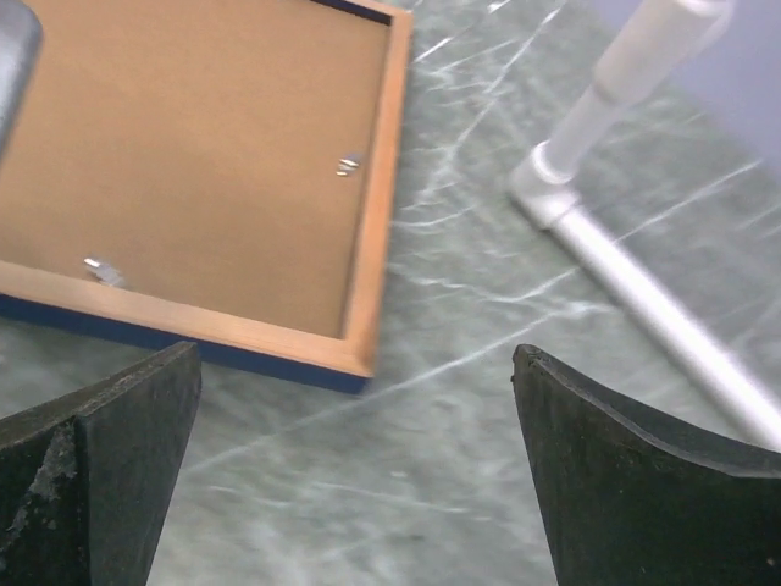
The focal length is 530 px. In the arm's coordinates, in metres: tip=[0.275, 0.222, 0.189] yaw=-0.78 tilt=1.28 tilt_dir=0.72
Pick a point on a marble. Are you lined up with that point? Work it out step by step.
Marble: pixel (341, 488)
Going straight down, the gripper lands at: (292, 438)
Offset right in the picture ≈ 0.030 m
Offset up in the picture ≈ -0.027 m
Picture right, in the arm's axes = (cos(yaw), sin(yaw)) = (cos(-0.78), sin(-0.78)) = (0.711, -0.703)
Picture up, in the arm's axes = (-sin(yaw), cos(yaw)) = (0.703, 0.711)
Move = offset right × picture right + offset up × picture up = 0.030 × (0.711, -0.703) + (-0.027) × (0.703, 0.711) = (0.002, -0.040) m
Goal = tip + move = (0.275, 0.222) + (0.002, -0.040) = (0.277, 0.182) m
Length of the move = √(0.002² + (-0.040)²) = 0.040 m
Lined up (within 0.02 m)? 0.040 ≥ 0.02, so no
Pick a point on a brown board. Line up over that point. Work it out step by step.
Brown board: pixel (204, 103)
Going straight down, the gripper lands at: (292, 438)
Offset right in the picture ≈ -0.077 m
Offset up in the picture ≈ 0.218 m
Picture right, in the arm's axes = (cos(yaw), sin(yaw)) = (cos(-0.78), sin(-0.78)) = (0.711, -0.703)
Picture up, in the arm's axes = (-sin(yaw), cos(yaw)) = (0.703, 0.711)
Move = offset right × picture right + offset up × picture up = -0.077 × (0.711, -0.703) + 0.218 × (0.703, 0.711) = (0.099, 0.209) m
Goal = tip + move = (0.275, 0.222) + (0.099, 0.209) = (0.374, 0.431) m
Length of the move = √(0.099² + 0.209²) = 0.231 m
Lined up already (within 0.02 m)? 0.231 ≥ 0.02, so no
